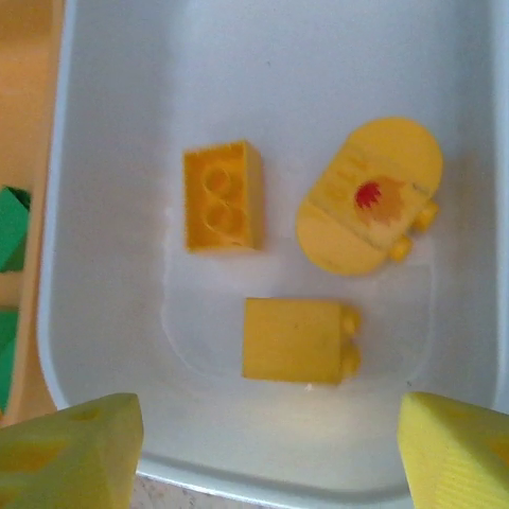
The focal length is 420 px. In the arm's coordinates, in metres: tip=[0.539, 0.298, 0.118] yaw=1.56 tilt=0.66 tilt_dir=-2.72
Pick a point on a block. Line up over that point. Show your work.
Block: at (295, 339)
Where the gripper would land: (322, 373)
Gap right in the image ≈ -0.010 m
Gap up in the image ≈ 0.013 m
Image right, in the arm's axes = (cos(yaw), sin(yaw)) = (cos(1.56), sin(1.56)) = (0.011, 1.000)
Image up, in the arm's axes = (-sin(yaw), cos(yaw)) = (-1.000, 0.011)
Move = gap right × image right + gap up × image up = -0.010 × (0.011, 1.000) + 0.013 × (-1.000, 0.011) = (-0.013, -0.010) m
Goal = tip + move = (0.539, 0.298) + (-0.013, -0.010) = (0.526, 0.288) m
Distance to move = √((-0.013)² + (-0.010)²) = 0.016 m
Already lined up (within 0.02 m)? 0.016 < 0.02, so yes
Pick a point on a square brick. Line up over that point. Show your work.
Square brick: at (223, 197)
Where the gripper would land: (322, 373)
Gap right in the image ≈ -0.042 m
Gap up in the image ≈ 0.073 m
Image right, in the arm's axes = (cos(yaw), sin(yaw)) = (cos(1.56), sin(1.56)) = (0.011, 1.000)
Image up, in the arm's axes = (-sin(yaw), cos(yaw)) = (-1.000, 0.011)
Move = gap right × image right + gap up × image up = -0.042 × (0.011, 1.000) + 0.073 × (-1.000, 0.011) = (-0.073, -0.041) m
Goal = tip + move = (0.539, 0.298) + (-0.073, -0.041) = (0.466, 0.257) m
Distance to move = √((-0.073)² + (-0.041)²) = 0.084 m
Already lined up (within 0.02 m)? 0.084 ≥ 0.02, so no
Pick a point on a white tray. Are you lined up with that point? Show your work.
White tray: at (282, 95)
Where the gripper would land: (322, 373)
Gap right in the image ≈ -0.019 m
Gap up in the image ≈ 0.126 m
Image right, in the arm's axes = (cos(yaw), sin(yaw)) = (cos(1.56), sin(1.56)) = (0.011, 1.000)
Image up, in the arm's axes = (-sin(yaw), cos(yaw)) = (-1.000, 0.011)
Move = gap right × image right + gap up × image up = -0.019 × (0.011, 1.000) + 0.126 × (-1.000, 0.011) = (-0.126, -0.018) m
Goal = tip + move = (0.539, 0.298) + (-0.126, -0.018) = (0.413, 0.280) m
Distance to move = √((-0.126)² + (-0.018)²) = 0.127 m
Lined up (within 0.02 m)? 0.127 ≥ 0.02, so no
